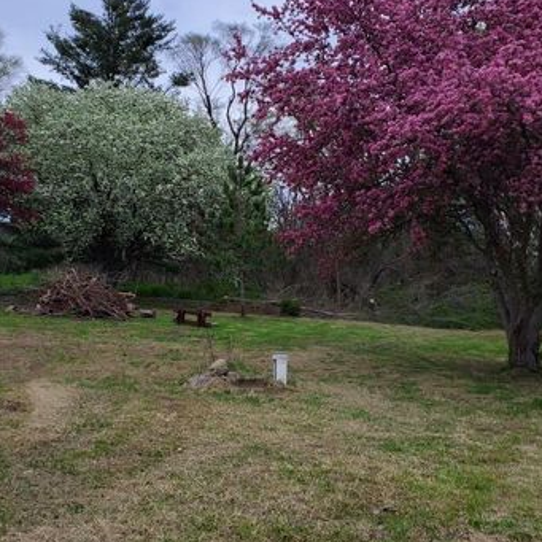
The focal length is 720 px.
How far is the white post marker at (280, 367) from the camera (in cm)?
714.1
